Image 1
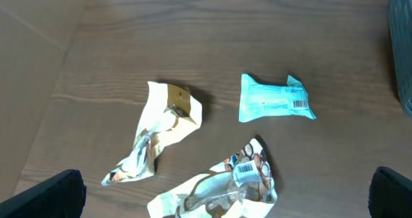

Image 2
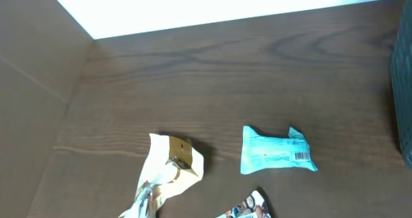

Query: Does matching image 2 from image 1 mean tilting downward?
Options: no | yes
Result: no
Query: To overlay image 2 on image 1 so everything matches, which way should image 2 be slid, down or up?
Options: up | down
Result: up
